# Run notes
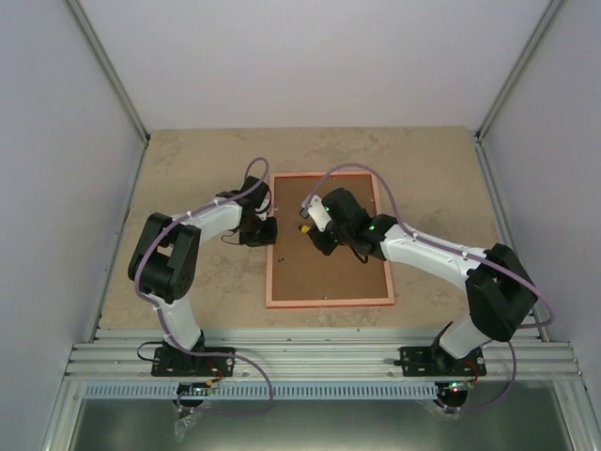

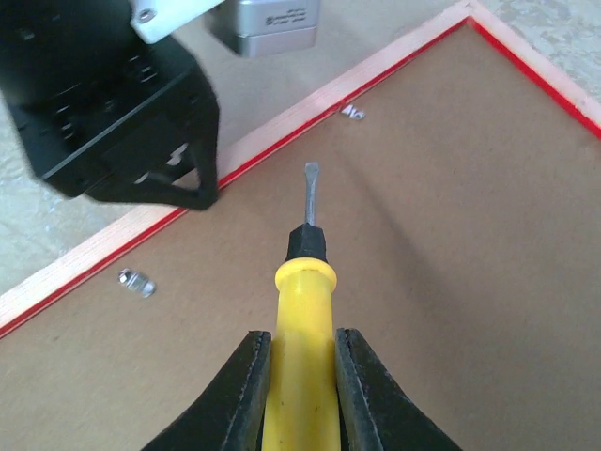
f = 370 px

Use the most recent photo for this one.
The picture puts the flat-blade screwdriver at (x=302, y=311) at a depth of 9.8 cm.
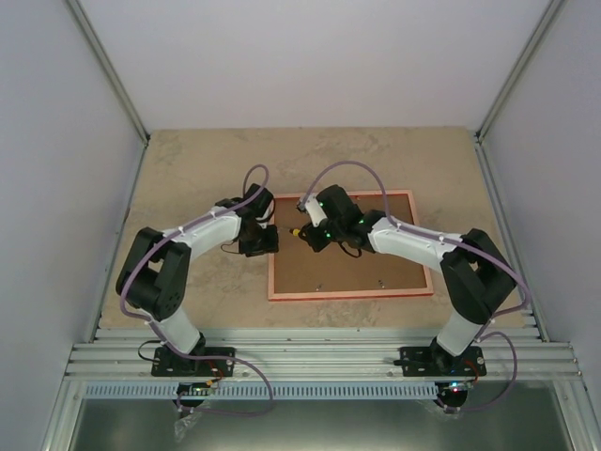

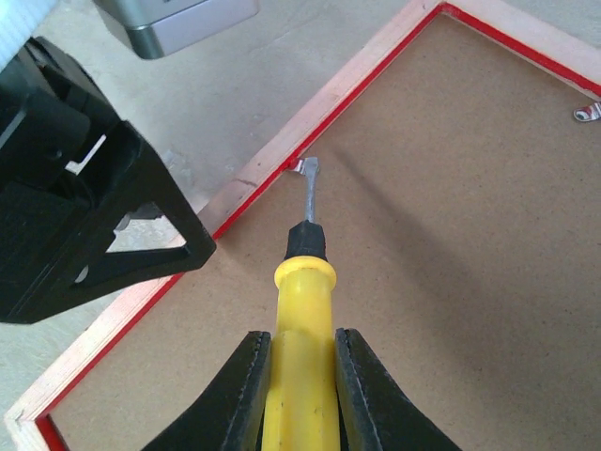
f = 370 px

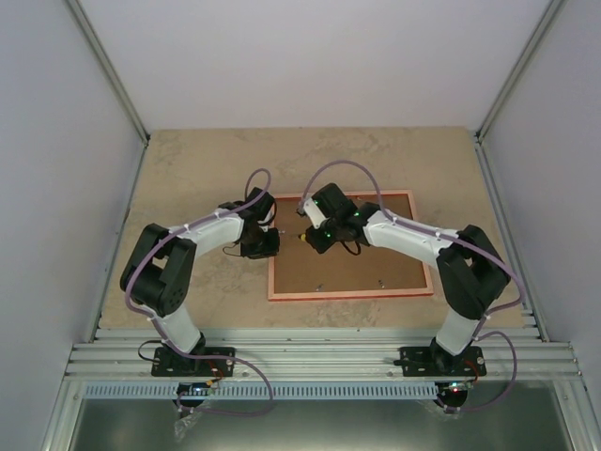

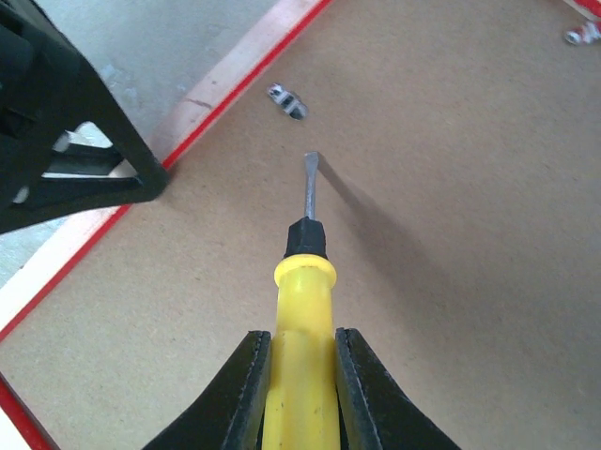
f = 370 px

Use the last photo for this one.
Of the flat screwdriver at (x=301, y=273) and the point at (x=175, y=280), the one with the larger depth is the point at (x=175, y=280).
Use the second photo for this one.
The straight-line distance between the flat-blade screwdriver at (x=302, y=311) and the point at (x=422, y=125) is 18.9 cm.
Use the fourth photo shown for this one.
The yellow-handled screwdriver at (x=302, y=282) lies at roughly 10.5 cm from the camera.
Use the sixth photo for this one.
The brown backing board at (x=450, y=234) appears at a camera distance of 15.5 cm.
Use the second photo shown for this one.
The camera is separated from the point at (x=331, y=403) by 8.2 cm.
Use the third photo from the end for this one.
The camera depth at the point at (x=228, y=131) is 22.6 cm.
